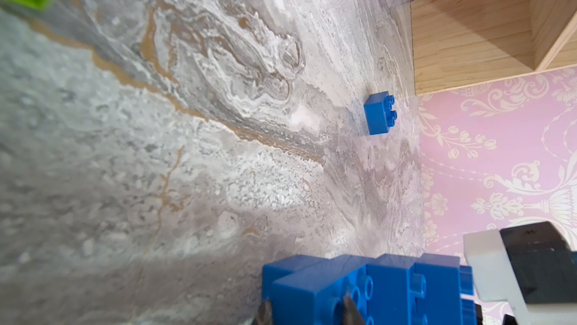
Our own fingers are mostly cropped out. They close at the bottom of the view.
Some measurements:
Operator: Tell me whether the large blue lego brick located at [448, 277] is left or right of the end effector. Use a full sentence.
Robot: The large blue lego brick located at [448, 277] is positioned to the gripper's right.
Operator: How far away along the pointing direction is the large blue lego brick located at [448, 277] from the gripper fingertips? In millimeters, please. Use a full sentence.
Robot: The large blue lego brick located at [448, 277] lies ahead of the gripper tips, along the gripper axis, by 22 mm.
